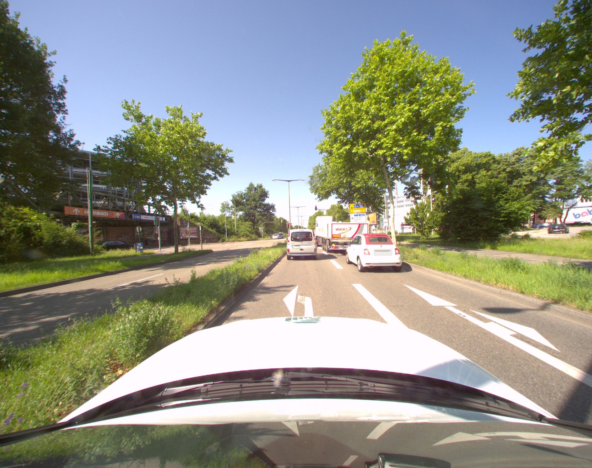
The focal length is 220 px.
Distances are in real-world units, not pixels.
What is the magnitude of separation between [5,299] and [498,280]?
13692 millimetres

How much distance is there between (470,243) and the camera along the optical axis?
17.6 m

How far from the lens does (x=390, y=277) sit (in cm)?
727

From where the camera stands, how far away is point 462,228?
60.1ft

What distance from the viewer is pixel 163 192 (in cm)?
2127

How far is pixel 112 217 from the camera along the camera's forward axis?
34898 mm

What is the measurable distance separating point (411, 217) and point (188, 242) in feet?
130

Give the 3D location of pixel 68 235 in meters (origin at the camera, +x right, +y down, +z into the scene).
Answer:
(-21.30, 0.21, 20.37)

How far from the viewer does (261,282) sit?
7025 mm

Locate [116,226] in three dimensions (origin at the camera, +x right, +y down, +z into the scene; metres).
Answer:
(-37.38, -1.16, 45.11)

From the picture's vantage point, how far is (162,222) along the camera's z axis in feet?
155

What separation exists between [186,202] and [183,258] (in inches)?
343

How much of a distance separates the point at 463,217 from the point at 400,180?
6.07 meters

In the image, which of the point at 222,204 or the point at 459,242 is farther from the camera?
the point at 222,204

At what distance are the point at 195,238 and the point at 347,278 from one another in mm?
51249

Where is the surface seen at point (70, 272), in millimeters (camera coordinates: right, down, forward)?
(-10007, 1709, 9657)

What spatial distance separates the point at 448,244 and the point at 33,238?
1398 inches

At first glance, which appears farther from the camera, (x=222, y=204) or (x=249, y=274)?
(x=222, y=204)

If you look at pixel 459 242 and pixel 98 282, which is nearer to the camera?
pixel 98 282

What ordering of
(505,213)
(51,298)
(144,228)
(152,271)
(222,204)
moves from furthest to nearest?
1. (222,204)
2. (144,228)
3. (505,213)
4. (152,271)
5. (51,298)

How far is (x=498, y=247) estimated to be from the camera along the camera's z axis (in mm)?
14683

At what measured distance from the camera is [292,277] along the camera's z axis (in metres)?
7.59

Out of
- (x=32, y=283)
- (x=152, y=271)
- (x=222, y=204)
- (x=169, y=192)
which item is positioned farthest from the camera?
(x=222, y=204)
